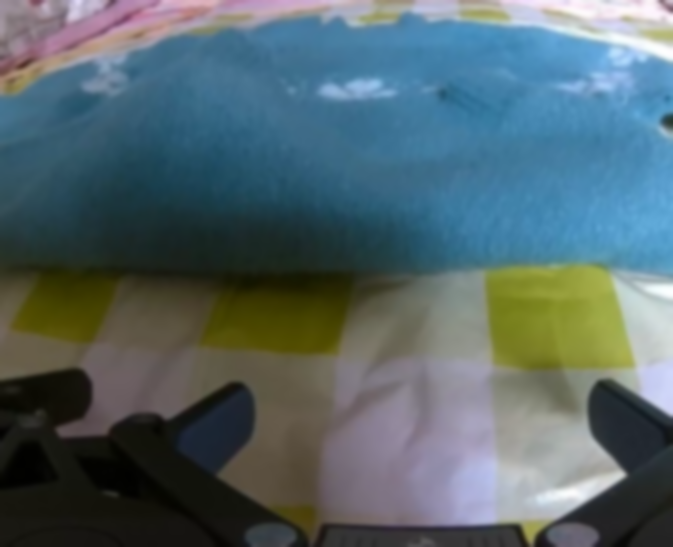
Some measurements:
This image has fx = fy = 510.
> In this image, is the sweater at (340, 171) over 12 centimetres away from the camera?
Yes.
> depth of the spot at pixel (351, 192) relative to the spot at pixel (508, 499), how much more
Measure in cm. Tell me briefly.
The gap is 3.7 centimetres.
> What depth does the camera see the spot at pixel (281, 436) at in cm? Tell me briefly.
It's about 16.1 centimetres away.
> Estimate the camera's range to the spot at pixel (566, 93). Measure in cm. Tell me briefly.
Close to 22.9 centimetres.
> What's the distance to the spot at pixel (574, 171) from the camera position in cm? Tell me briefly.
17.7 centimetres, roughly.
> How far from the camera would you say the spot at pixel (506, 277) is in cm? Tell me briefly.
Its depth is about 20.4 centimetres.
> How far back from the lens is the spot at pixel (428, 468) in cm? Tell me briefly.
I'd say 14.7 centimetres.
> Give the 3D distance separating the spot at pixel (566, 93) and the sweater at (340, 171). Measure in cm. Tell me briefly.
It comes to 13.6 centimetres.
